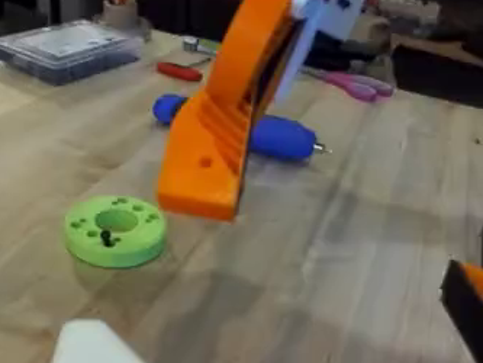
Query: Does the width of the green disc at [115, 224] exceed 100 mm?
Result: No.
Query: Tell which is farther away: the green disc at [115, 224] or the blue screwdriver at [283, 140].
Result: blue screwdriver
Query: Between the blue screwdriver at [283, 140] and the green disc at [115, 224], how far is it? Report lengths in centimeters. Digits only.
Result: 24.1
